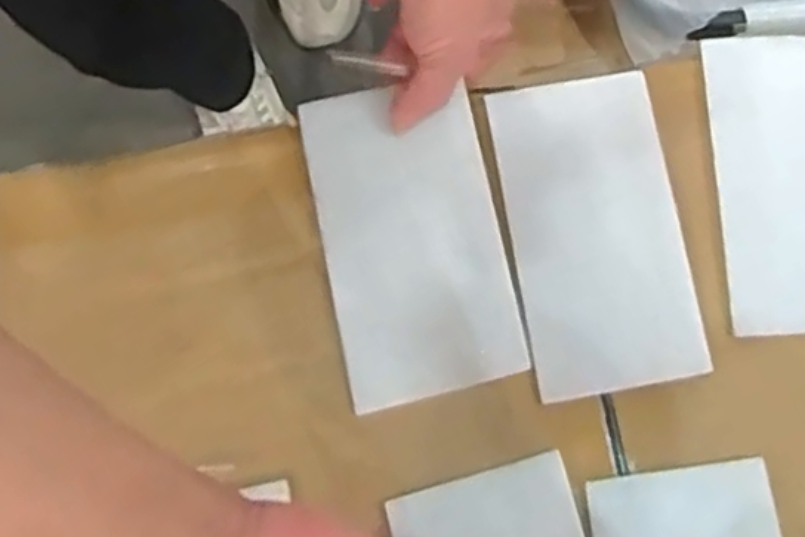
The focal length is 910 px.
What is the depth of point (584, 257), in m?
0.416
